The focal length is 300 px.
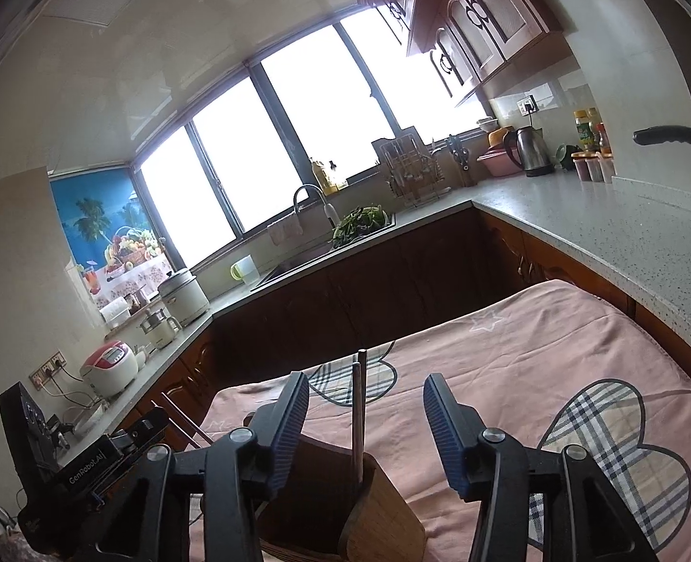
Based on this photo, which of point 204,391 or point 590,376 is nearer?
point 590,376

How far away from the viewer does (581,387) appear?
0.233 meters

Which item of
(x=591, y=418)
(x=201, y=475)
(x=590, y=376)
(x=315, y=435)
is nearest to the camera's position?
(x=201, y=475)

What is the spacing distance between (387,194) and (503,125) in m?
0.915

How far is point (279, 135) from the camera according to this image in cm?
185.1

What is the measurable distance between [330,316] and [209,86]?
195.0 centimetres

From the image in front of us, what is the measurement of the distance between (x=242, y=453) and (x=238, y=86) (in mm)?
2397

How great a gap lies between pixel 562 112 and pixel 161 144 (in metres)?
2.702

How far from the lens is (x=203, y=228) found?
7.146ft

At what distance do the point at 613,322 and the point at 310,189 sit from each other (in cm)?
172.8

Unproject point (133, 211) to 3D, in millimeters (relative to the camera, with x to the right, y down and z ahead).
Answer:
(-1755, -603, 1932)

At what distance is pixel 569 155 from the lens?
0.851 metres

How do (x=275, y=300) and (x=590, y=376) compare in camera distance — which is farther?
(x=275, y=300)

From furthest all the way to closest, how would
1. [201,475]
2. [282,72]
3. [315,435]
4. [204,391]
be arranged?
[282,72] > [204,391] > [315,435] > [201,475]

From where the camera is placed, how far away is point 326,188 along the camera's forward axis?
1.736 meters

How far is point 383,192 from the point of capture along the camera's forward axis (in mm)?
1672

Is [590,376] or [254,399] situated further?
[254,399]

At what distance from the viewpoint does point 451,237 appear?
3.886ft

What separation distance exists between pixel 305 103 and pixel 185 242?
1465 mm

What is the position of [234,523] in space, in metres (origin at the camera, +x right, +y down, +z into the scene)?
(-0.025, 0.051, 0.044)

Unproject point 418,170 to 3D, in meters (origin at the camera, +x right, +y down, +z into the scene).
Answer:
(0.379, -0.592, 1.459)

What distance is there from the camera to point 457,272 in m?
1.236

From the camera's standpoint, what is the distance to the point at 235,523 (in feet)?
0.145
